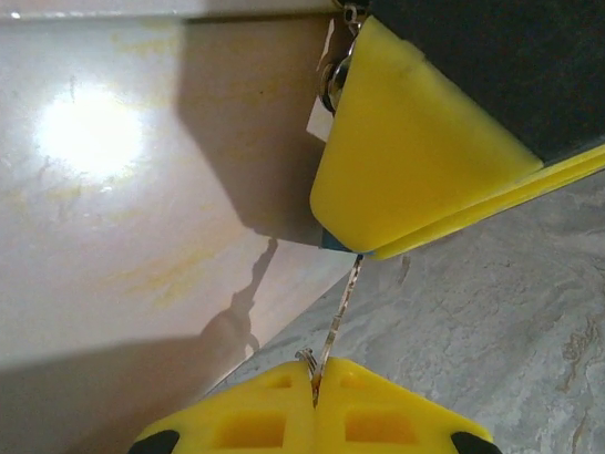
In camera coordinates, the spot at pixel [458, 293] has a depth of 27.7 centimetres.
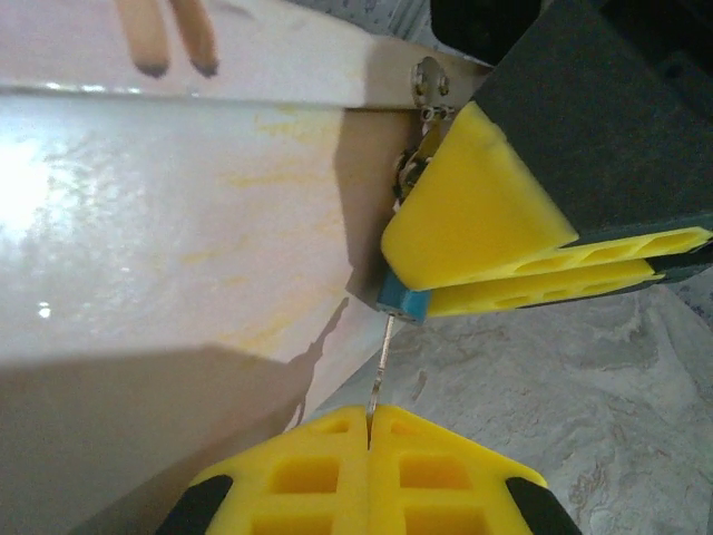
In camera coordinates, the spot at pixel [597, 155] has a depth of 8.0 centimetres.
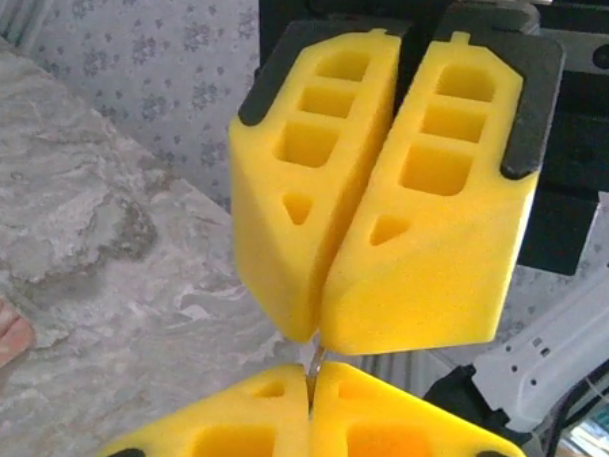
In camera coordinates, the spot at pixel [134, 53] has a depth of 78.9 centimetres.
